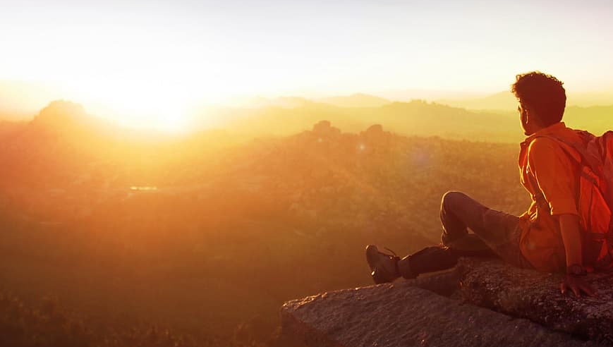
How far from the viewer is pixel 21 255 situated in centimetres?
1785

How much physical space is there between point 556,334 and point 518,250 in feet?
2.83

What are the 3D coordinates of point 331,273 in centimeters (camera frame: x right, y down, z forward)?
(89, 345, 1771)

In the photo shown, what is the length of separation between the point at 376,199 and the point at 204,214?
8.10 m

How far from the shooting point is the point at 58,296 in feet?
45.3

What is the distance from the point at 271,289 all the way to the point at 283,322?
11.1 m

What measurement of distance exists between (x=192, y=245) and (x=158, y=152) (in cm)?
1985

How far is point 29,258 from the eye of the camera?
1773 cm

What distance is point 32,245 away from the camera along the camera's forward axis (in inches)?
740

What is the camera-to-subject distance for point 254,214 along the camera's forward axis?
23.8 meters

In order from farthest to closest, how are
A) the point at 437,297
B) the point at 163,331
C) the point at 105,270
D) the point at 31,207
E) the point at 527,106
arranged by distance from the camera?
the point at 31,207
the point at 105,270
the point at 163,331
the point at 437,297
the point at 527,106

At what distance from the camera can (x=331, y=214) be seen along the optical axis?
23.6 meters

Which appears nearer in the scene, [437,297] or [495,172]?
[437,297]

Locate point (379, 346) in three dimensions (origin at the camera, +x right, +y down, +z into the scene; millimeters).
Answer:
(649, 1528, 4515)

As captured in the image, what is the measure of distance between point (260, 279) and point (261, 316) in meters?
3.29

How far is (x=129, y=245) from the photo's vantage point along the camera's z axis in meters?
19.6

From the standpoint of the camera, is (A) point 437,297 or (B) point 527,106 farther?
(A) point 437,297

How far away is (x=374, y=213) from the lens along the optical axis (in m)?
23.3

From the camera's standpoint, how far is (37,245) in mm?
18799

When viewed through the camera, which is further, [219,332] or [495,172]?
[495,172]

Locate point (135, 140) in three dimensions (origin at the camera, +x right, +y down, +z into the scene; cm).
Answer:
(-1507, -290, 4569)

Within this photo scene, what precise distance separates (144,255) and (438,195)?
13836 millimetres

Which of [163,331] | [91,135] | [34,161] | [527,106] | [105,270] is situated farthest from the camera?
[91,135]
